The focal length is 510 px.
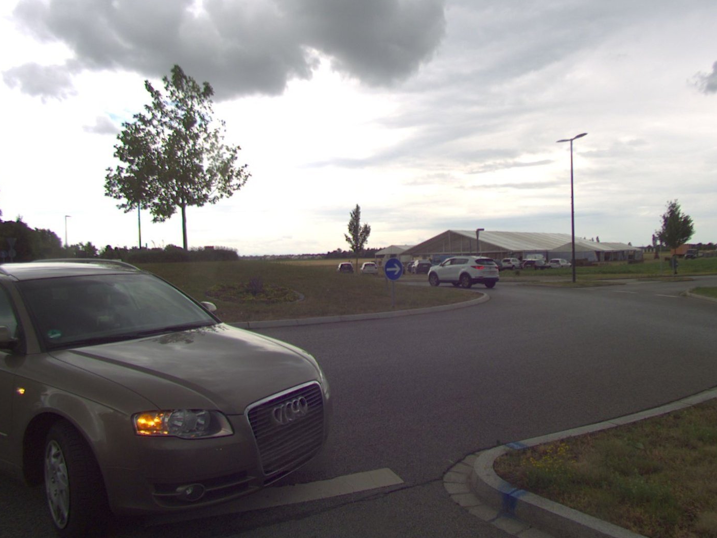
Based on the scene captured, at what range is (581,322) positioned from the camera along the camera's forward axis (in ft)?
36.6

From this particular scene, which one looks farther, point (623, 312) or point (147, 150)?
point (147, 150)

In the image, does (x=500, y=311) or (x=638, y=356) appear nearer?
(x=638, y=356)

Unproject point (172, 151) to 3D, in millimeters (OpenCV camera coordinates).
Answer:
(-7055, -4336, 19336)

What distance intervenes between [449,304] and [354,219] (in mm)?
26505

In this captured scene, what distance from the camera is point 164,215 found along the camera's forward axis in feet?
62.4

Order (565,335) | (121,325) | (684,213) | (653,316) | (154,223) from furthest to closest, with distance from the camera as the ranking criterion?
(684,213) → (154,223) → (653,316) → (565,335) → (121,325)

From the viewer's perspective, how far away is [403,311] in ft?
40.2

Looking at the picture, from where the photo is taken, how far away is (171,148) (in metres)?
19.3

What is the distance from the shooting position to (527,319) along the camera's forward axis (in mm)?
11579

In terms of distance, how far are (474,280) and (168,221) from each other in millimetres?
14786

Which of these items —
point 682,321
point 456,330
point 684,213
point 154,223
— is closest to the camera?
point 456,330

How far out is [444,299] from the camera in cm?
1594

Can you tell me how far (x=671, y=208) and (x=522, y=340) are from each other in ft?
135

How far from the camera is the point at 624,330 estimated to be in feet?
32.2

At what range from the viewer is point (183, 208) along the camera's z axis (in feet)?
68.7

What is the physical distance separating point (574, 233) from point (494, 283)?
715 cm

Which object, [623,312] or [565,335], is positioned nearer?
[565,335]

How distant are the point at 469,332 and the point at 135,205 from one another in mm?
17494

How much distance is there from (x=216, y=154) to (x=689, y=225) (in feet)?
129

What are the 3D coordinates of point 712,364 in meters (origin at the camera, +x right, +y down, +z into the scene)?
(4.52, 1.18, 6.60)

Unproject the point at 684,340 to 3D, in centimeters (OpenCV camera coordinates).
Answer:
(539, 115, 854)

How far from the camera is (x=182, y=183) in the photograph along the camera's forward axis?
2041 centimetres
